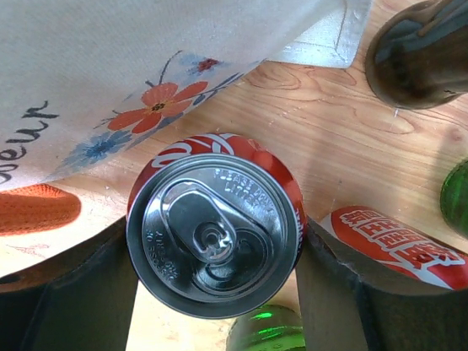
would sliding the gripper to the right take it further from the dark bottle near (438, 45)?
=> No.
For moving the dark bottle near (438, 45) to the red label near (405, 247), state the direction in the image: up or down.
=> Down.
If a person nudged the red label near (405, 247) into line with the gripper, toward which side of the image would they nudge it?
=> Left.
To get to the dark bottle near (438, 45), what vertical direction in the photo does the upright red can near (215, 222) need to move in?
=> Up.
